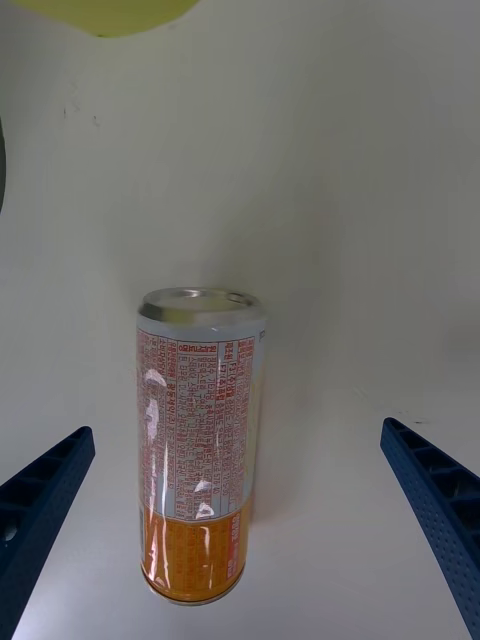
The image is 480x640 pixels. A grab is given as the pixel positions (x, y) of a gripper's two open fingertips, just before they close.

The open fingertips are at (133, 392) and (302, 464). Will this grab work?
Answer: Yes

